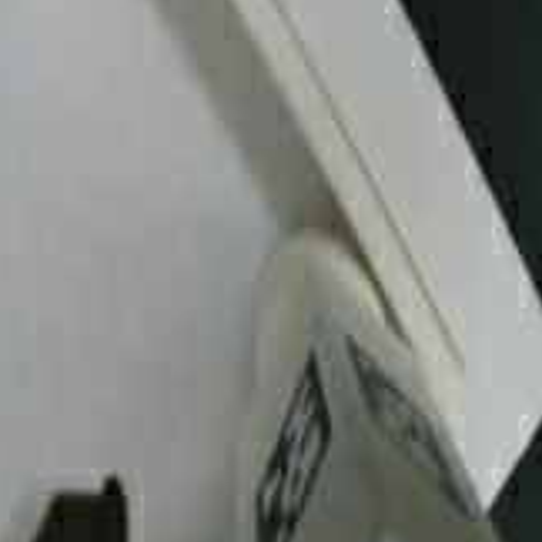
### How much more distant from the viewpoint is the spot at pixel (516, 18) than the spot at pixel (349, 483) (centimetres)? Tell me briefly.
by 7.8cm

### So how far away from us is the leg @ (349, 466) in this picture (centimetres)? Tell me briefly.
Roughly 7.1cm from the viewpoint.

### what is distance of the spot at pixel (55, 463) to the camera
Report lengths in centimetres. Tell me briefly.
Estimated at 15.4cm.

### How far from the spot at pixel (516, 18) is the spot at pixel (349, 483) (centimetres)? Tell me briefly.
11.5cm or so.

### For this image, is the spot at pixel (138, 463) less than 8cm away from the camera?
no

### How far away from the viewer does the spot at pixel (75, 446) sit (centimetres)? Tell me briefly.
15.4cm from the camera.

### Find the depth of the spot at pixel (178, 229). Report lengths in centimetres. Answer in a sentence.
It's 14.8cm away.

